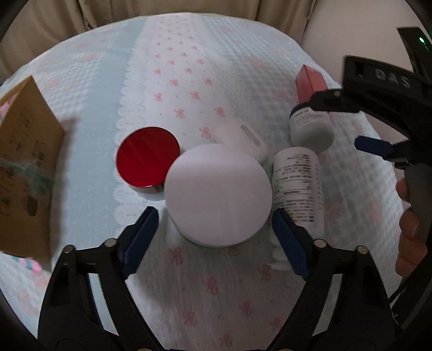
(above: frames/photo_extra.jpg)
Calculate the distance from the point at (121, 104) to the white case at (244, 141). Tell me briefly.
Somewhere around 0.157 m.

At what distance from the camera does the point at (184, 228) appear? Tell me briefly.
Approximately 0.089 m.

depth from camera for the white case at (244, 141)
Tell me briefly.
Maybe 0.149 m.

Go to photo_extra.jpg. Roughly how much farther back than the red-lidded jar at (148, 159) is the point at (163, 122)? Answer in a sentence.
The point at (163, 122) is farther by 0.050 m.

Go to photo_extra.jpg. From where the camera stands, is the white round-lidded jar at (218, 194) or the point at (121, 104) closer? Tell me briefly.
the white round-lidded jar at (218, 194)

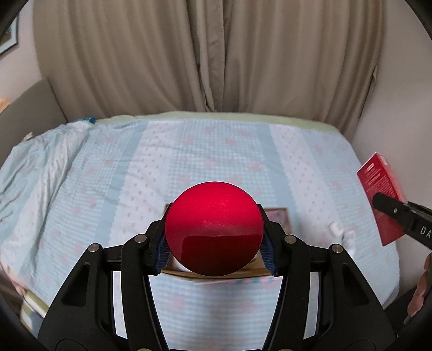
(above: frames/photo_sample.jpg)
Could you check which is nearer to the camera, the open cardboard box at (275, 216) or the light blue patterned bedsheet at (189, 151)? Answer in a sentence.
The open cardboard box sits closer.

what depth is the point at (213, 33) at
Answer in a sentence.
The camera is 0.584 m from the point at (213, 33).

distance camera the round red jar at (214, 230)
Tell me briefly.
About 0.079 m.

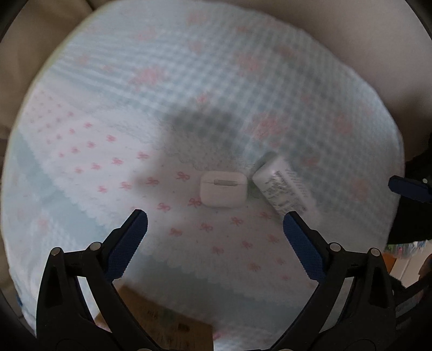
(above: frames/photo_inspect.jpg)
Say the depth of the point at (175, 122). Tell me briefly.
Somewhere near 0.184 m.

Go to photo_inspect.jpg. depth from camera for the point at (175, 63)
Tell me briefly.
Roughly 0.190 m.

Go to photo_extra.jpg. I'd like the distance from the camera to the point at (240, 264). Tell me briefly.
Around 0.115 m.

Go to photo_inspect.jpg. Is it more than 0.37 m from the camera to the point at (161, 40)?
no

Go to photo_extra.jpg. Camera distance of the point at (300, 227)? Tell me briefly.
Depth: 0.082 m.

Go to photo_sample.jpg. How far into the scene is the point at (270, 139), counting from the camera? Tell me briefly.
About 0.692 m from the camera.

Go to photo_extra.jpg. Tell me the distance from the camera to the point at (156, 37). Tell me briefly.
About 0.270 m from the camera.

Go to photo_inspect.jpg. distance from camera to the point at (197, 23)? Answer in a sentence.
I'd say 0.199 m.

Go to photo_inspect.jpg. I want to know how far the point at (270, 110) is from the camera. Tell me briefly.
0.189 m.

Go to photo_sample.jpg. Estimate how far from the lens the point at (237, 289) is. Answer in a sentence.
I'd estimate 0.323 m.

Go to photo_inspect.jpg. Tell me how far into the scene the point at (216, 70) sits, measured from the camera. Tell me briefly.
Close to 0.192 m.

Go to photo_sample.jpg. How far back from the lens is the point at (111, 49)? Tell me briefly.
Roughly 0.565 m.

